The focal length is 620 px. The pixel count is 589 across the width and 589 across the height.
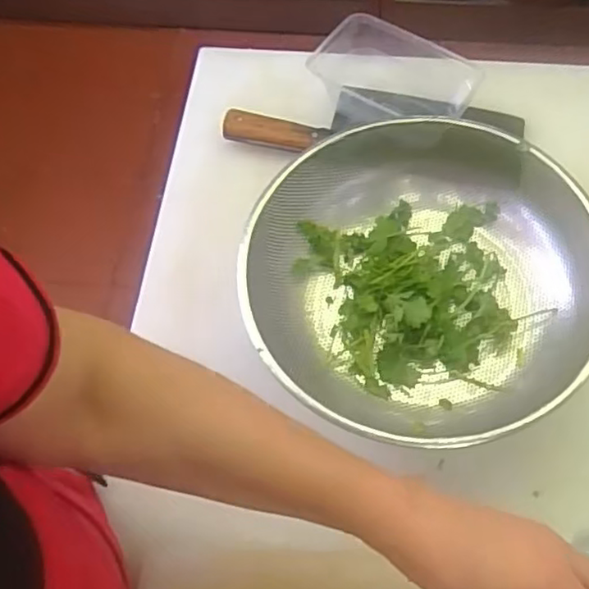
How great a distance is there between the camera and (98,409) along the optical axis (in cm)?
35.6

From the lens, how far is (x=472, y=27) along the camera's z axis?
5.981 ft

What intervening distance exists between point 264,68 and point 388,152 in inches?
8.02

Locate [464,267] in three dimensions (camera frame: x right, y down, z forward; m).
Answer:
(0.171, -0.028, 0.589)

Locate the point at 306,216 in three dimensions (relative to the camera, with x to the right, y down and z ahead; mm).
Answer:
(18, -77, 606)

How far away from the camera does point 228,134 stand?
66.8 centimetres

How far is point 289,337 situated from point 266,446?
0.698ft

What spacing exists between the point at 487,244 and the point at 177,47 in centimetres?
159.0

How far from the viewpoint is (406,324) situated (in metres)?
0.540

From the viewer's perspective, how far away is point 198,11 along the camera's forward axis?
6.067 feet

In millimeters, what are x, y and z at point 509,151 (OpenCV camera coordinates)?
(206, -137, 553)

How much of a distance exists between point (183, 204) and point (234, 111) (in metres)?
0.112

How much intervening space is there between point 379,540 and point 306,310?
275 mm

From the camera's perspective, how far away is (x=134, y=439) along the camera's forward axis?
0.362m

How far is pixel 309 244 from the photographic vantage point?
0.606 m

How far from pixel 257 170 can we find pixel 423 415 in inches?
12.79

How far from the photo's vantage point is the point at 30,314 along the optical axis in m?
0.311

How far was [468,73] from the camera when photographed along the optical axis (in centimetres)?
64.7
